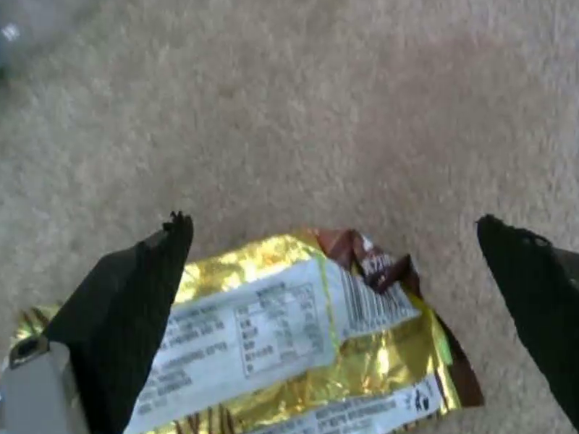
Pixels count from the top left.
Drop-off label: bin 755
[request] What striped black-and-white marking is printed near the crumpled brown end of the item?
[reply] A barcode
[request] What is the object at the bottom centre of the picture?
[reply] It is a shiny gold snack wrapper with a white printed panel.
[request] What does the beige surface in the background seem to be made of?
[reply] Carpet-like fabric
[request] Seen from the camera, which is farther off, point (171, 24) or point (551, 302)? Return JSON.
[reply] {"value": "point (171, 24)"}
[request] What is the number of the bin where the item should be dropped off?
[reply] The item should go in bin 755.
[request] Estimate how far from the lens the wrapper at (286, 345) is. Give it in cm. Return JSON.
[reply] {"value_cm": 13.5}
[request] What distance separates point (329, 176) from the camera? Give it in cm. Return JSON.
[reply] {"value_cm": 16.1}
